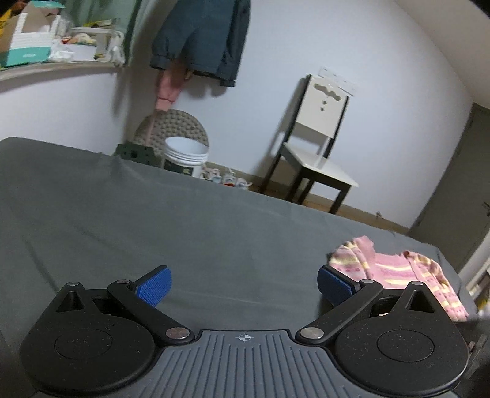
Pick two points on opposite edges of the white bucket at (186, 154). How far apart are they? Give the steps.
Actual size ≈ 23.7 cm
Edge pixels: (162, 150), (206, 161)
Apparent size = √((206 − 162)² + (161 − 150)²) = 45 px
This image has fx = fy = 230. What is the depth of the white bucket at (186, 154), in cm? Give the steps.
Depth = focal length × actual size ÷ apparent size = 230 × 23.7 ÷ 45 = 121.1 cm
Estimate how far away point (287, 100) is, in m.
1.415
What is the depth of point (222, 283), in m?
0.242
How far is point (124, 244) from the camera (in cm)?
23.1
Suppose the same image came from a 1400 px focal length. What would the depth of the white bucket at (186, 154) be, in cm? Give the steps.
Depth = focal length × actual size ÷ apparent size = 1400 × 23.7 ÷ 45 = 737.3 cm
